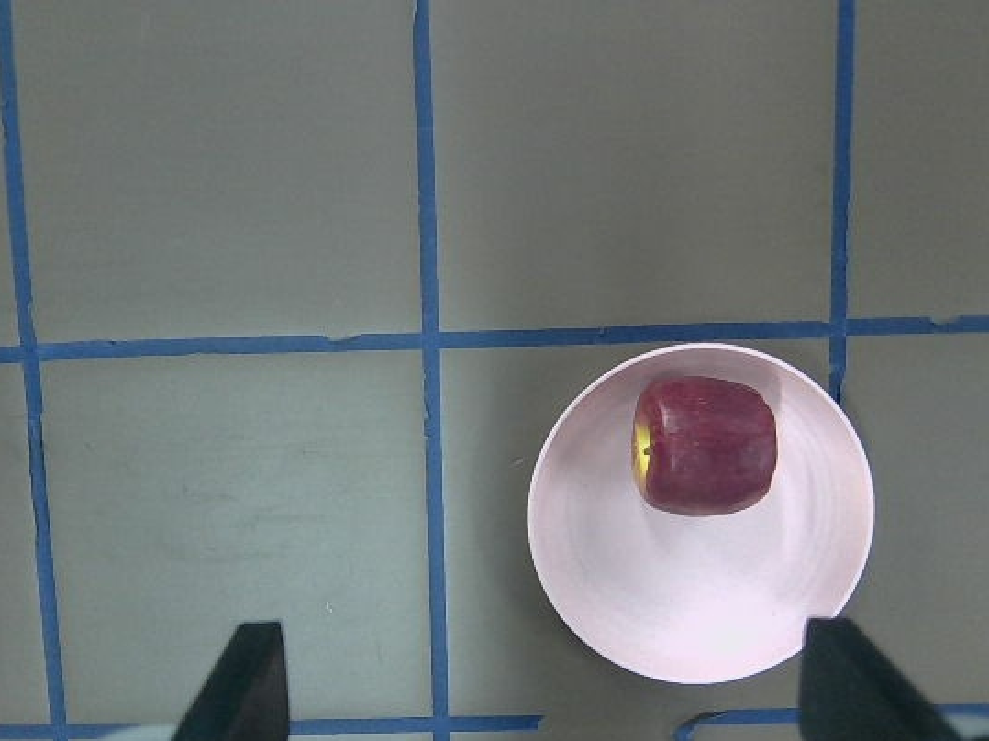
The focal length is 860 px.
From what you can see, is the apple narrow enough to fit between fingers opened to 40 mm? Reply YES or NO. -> NO
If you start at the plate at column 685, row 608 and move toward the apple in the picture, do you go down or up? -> up
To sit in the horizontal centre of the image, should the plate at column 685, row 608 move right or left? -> left
